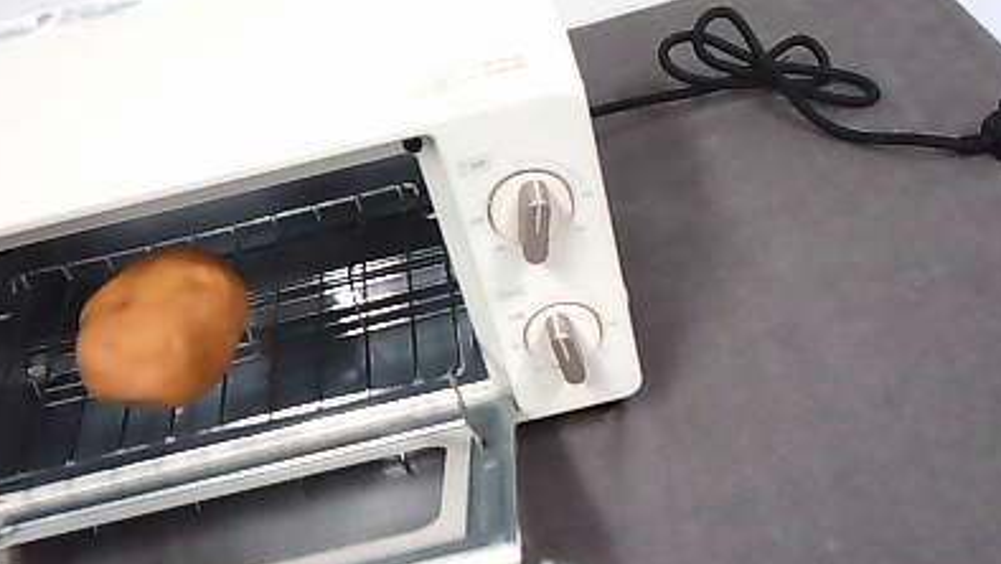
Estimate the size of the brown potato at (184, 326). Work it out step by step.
True span ≈ 7.0 cm
Edges: (80, 326), (242, 326)
Span in the image = 242 − 80 = 162 px
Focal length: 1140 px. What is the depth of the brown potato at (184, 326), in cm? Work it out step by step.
Distance = focal length × true span ÷ span in the image = 1140 × 7.0 ÷ 162 = 49.3 cm
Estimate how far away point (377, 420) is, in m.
0.57
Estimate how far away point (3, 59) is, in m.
0.58
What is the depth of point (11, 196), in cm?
47.5
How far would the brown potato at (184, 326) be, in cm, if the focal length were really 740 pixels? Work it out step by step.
Distance = focal length × true span ÷ span in the image = 740 × 7.0 ÷ 162 = 32.0 cm
